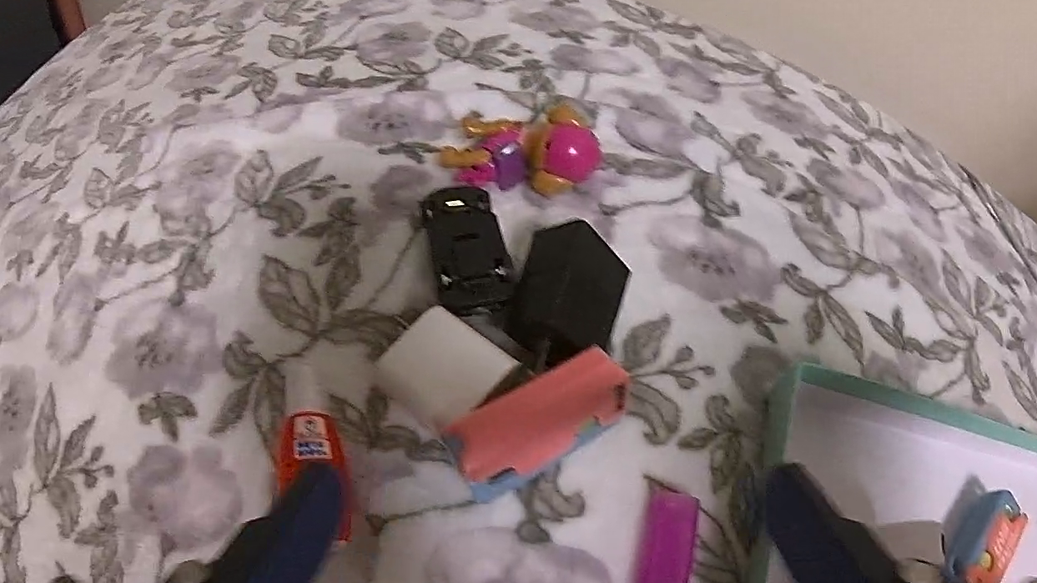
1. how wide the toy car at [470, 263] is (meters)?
About 0.033 meters, judging by the image.
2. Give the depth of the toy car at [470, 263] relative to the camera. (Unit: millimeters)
The toy car at [470, 263] sits about 216 millimeters away.
